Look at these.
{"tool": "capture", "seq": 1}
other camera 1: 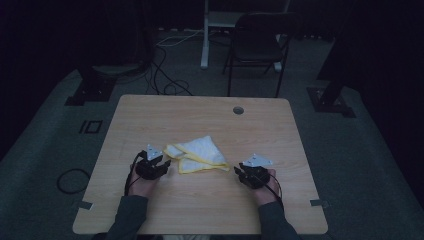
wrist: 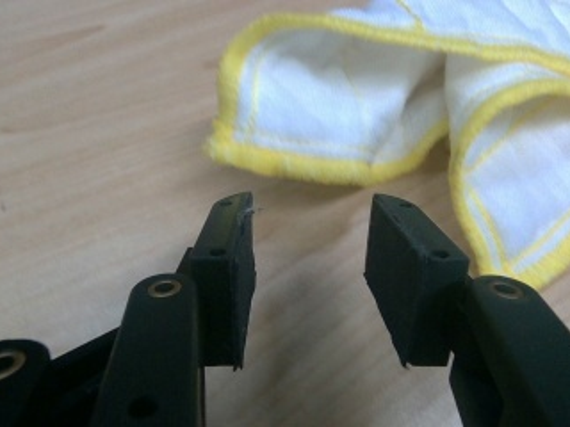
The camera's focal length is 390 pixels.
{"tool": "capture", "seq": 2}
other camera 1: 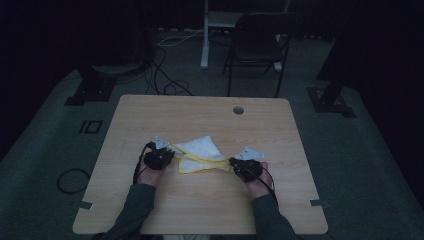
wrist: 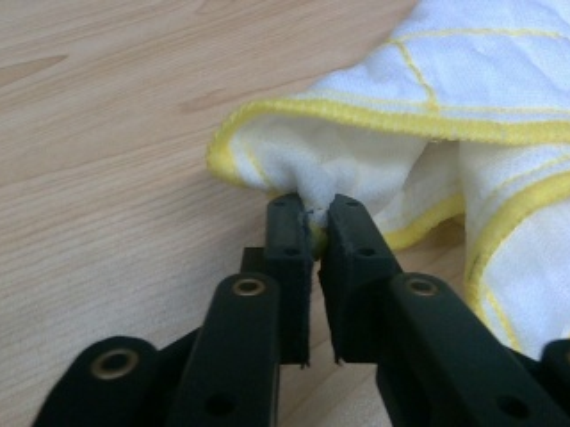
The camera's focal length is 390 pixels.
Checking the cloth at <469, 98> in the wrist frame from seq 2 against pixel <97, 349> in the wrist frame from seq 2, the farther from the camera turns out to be the cloth at <469, 98> in the wrist frame from seq 2.
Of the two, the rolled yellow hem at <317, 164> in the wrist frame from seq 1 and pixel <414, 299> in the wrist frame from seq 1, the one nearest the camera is pixel <414, 299> in the wrist frame from seq 1.
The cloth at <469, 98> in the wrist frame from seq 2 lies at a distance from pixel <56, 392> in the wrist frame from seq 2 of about 0.103 m.
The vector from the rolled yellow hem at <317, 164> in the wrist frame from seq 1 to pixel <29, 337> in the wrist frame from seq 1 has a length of 0.104 m.
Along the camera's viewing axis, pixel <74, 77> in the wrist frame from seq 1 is 0.175 m out.
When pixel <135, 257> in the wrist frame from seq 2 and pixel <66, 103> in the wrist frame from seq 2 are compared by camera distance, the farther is pixel <66, 103> in the wrist frame from seq 2.
